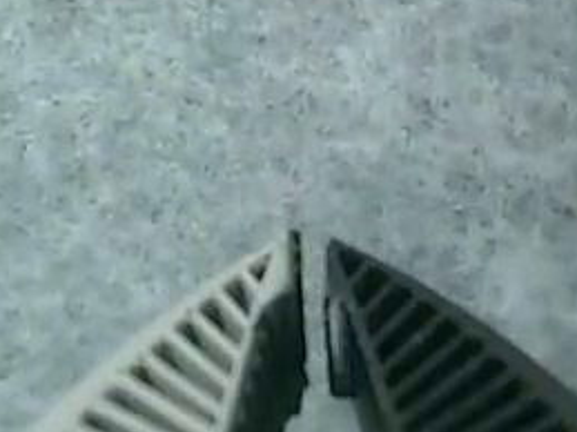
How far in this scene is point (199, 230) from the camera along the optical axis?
0.165 meters

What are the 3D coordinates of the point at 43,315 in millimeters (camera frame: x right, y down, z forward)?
(-37, 15, 162)

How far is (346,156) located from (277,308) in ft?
0.192

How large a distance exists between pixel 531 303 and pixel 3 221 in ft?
0.281

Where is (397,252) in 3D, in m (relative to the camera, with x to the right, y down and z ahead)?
(0.018, 0.006, 0.166)

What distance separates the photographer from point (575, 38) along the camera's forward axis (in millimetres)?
173

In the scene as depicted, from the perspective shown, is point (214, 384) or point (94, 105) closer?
point (214, 384)

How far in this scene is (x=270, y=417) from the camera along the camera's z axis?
0.108 m

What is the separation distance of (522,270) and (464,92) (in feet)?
0.105

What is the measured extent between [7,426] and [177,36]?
0.215 feet

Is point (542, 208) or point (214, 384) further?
point (542, 208)

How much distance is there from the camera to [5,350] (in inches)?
6.35

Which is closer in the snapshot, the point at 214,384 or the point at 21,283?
the point at 214,384

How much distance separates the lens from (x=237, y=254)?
16.4cm

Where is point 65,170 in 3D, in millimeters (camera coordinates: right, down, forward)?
(-35, -7, 165)

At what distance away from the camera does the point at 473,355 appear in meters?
0.106

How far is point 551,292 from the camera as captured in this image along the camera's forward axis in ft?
0.546

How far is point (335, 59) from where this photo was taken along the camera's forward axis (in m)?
0.170

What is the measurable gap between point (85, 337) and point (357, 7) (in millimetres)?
70

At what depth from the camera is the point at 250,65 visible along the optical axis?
0.169 metres

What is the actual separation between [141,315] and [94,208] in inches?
0.73
